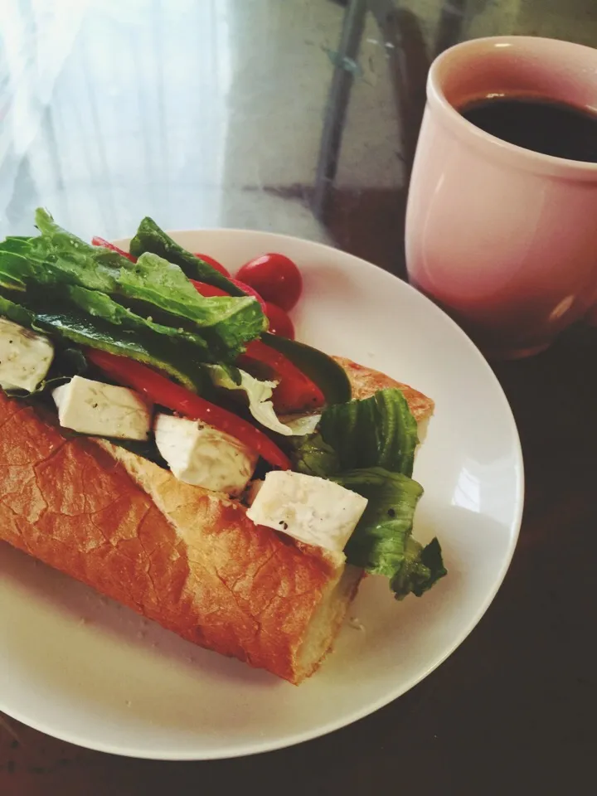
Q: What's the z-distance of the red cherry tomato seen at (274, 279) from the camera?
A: 43 cm.
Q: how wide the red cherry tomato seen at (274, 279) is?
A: Probably around 3 cm.
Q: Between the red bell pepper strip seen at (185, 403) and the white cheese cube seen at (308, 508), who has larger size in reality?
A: The red bell pepper strip is bigger.
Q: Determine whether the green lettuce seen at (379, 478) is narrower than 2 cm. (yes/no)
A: No
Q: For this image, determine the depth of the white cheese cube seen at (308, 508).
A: Estimated at 32 cm.
